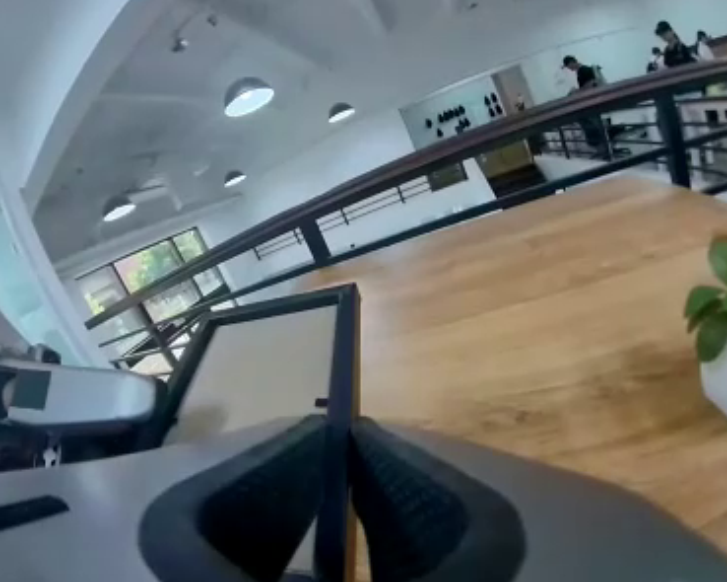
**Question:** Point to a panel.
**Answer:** (266,360)

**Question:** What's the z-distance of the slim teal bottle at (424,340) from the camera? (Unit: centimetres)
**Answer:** Not in this picture.

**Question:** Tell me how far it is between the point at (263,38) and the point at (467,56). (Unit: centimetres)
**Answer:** 375.8

